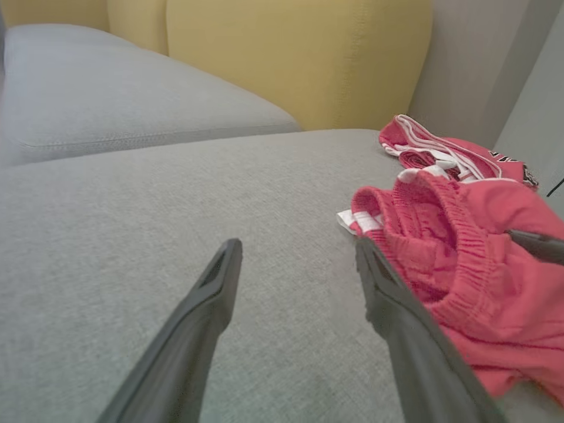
Query: Check: pixel <360, 203> nearer than 4 inches to camera?
Result: No.
Query: Please tell me the depth of pixel <145, 101> as seen from the camera. Give it in inches. Reply in plain English.
Result: Approximately 21.8 inches.
Query: Not the pixel distance, the real one: how far is pixel <282, 335> from pixel <375, 288> (inches)? Reply in plain English.
Result: Best guess: 3.0 inches.
Query: I'm trying to figure out how much farther back pixel <29, 90> is than pixel <375, 288>. Any idea (inches)? Reply in plain English.
Result: Depth difference is 19.2 inches.
Query: Tell me the distance between the camera and pixel <296, 81>. Give it in inches. Reply in plain English.
Result: It's 28.8 inches away.
Query: between pixel <282, 335> and pixel <103, 165> which is further from camera
Reply in plain English.
Result: Pixel <103, 165> is further.
Query: how far is it pixel <360, 203> to pixel <145, 101>
Give it in inches. Reply in plain English.
Result: Close to 20.0 inches.
